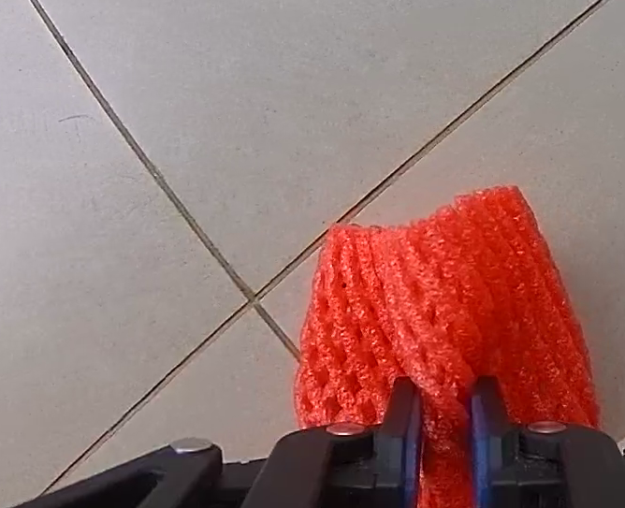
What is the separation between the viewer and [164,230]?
21.0 centimetres

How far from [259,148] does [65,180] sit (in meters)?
0.068

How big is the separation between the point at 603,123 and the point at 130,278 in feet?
0.489

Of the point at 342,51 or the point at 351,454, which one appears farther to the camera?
the point at 342,51

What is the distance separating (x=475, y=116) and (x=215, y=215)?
82 mm

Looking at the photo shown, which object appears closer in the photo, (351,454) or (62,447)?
(351,454)

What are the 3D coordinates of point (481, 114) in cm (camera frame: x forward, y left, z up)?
(19.6, -4.8, 4.1)

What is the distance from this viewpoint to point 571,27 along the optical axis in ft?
0.649

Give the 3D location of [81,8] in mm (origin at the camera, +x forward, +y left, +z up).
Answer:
(232, 86, 86)

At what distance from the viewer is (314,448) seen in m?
0.099

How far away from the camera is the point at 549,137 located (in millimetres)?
191

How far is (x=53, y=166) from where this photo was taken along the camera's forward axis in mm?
222

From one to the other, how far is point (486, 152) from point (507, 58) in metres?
0.032

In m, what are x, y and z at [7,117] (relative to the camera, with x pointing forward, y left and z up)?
(0.232, 0.111, 0.047)

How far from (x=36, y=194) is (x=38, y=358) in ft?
0.175

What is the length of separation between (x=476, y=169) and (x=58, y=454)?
15.6cm

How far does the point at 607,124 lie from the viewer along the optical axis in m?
0.189

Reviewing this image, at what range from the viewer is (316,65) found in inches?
8.22

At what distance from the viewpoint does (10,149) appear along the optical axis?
229mm

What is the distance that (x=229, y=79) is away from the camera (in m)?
0.214
